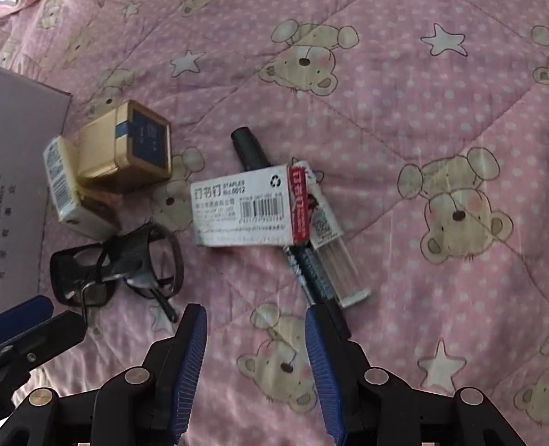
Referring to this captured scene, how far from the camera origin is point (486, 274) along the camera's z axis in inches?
5.67

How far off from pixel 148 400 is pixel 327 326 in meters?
0.062

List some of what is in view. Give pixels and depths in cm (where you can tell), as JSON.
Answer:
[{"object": "clear slim case", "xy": [336, 259]}, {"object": "black marker", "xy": [310, 265], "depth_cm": 17.1}]

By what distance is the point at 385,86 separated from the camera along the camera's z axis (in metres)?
0.172

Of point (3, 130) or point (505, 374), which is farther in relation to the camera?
point (3, 130)

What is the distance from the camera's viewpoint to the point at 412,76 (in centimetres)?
16.6

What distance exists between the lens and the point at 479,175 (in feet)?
0.492

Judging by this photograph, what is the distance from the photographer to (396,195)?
0.166 meters

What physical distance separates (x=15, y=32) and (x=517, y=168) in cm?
71.1

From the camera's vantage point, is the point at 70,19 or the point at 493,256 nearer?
the point at 493,256

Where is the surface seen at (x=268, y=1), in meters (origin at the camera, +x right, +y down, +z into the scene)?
(-0.002, -0.164, 0.204)

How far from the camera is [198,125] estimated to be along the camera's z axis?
0.214 meters

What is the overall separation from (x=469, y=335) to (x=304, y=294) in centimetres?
9.6

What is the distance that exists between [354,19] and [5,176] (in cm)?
31.7

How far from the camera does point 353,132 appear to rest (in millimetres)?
177

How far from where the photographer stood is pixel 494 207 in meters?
0.146

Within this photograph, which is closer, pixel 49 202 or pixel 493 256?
pixel 493 256

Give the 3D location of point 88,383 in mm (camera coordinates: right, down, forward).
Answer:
(-167, 146, 237)
